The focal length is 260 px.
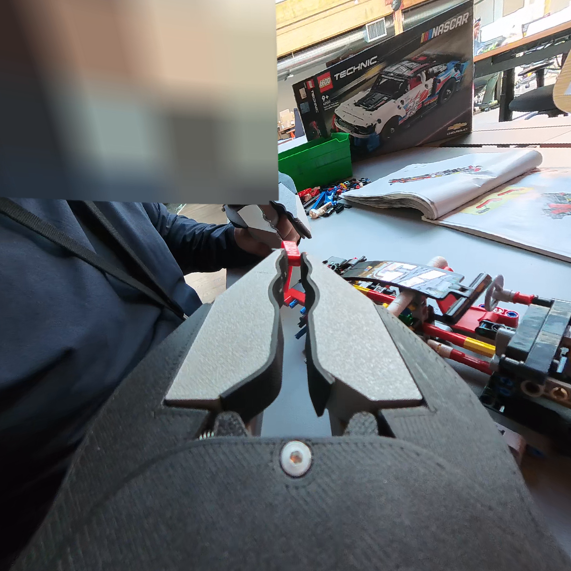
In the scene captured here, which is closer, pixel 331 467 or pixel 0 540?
pixel 331 467

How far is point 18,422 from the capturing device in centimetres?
18.1

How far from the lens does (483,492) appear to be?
4.8cm

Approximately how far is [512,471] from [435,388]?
0.020m

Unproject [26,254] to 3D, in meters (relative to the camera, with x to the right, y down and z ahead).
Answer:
(-0.202, -0.025, 0.210)

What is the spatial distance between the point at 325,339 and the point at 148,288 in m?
0.282

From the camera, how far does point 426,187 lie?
1.203 ft

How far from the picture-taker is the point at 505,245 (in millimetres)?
257

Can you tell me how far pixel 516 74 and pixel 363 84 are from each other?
83.98 inches

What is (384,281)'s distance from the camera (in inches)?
6.48

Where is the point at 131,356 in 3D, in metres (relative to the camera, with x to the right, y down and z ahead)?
(-0.152, 0.070, 0.266)

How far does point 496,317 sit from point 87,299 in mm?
320

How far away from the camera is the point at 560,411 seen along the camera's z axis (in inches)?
5.28

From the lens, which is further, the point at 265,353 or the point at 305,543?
the point at 265,353

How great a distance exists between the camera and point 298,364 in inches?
8.85

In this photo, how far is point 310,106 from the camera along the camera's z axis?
77.7 cm

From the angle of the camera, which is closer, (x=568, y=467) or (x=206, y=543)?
(x=206, y=543)

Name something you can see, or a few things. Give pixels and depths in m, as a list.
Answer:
- green bin [315, 164]: 0.665 m
- chassis [454, 305]: 0.131 m
